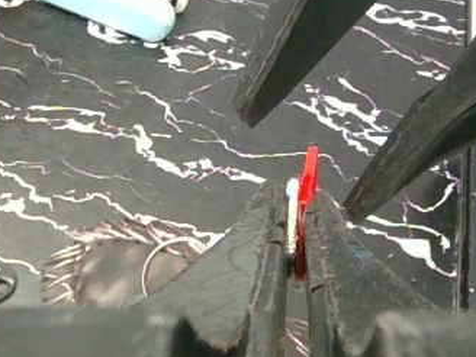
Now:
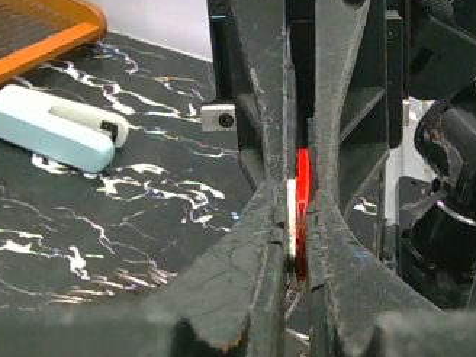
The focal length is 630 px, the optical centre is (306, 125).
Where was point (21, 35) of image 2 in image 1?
out of view
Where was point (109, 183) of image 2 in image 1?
[172, 53]
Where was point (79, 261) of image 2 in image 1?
[145, 142]
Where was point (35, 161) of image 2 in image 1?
[91, 30]
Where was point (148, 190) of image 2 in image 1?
[214, 61]
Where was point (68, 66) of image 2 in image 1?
out of view
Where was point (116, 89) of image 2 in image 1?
out of view
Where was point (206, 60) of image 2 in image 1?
out of view
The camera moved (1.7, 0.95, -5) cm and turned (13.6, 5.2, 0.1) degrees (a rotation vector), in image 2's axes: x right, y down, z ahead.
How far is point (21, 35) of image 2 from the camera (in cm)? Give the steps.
In image 1: out of view, so can't triangulate
Depth ≈ 61.0 cm
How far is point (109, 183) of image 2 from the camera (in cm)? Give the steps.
In image 1: (172, 53)
Lens distortion: small
With the camera's turn undone = (172, 53) rotated by (-13.6, -5.2, -0.1) degrees = (110, 204)
Shift in y = 204 - 183 = 21 px
Pixels from centre = 204 - 125 = 79 px
Depth = (focal length * move down - pixels from centre * move ahead) / shift = (630 * 0.95 - 79 * (-5)) / 21 = (598.5 - (-395)) / 21 = 993.5 / 21 = 47.3 cm
